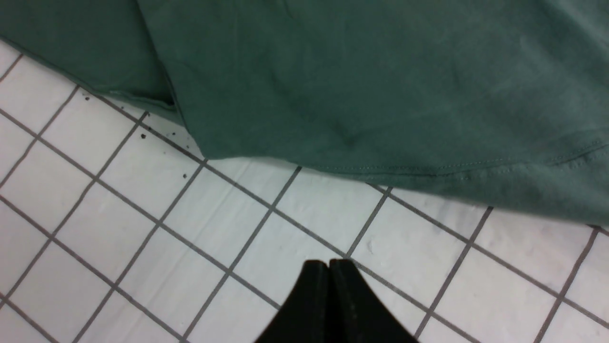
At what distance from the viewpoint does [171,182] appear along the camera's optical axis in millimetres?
249

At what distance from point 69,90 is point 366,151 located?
0.610 ft

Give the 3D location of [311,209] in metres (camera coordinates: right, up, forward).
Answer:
(-0.001, -0.017, 0.239)

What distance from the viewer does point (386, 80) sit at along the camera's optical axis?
0.831 ft

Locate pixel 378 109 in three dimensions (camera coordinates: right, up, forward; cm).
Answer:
(3.8, 4.0, 24.9)

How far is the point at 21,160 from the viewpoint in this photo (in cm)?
25.9

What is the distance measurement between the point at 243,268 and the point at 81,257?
92mm

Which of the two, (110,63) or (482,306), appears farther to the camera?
(110,63)

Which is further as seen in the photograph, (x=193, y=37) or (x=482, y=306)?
(x=193, y=37)

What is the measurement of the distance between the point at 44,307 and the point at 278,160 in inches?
5.90

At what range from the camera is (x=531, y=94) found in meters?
0.246

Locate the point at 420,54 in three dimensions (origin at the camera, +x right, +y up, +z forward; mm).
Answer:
(63, 74, 255)

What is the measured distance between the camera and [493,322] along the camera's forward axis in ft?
0.712

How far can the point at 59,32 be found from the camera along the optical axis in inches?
10.61

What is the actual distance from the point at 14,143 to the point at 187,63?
0.116 m

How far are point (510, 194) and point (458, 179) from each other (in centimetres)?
2.7

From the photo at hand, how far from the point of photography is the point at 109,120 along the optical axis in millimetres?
261

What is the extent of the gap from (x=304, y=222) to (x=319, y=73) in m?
0.089

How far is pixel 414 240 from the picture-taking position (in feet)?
0.756

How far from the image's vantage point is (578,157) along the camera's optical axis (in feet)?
0.770

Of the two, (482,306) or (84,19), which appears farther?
(84,19)
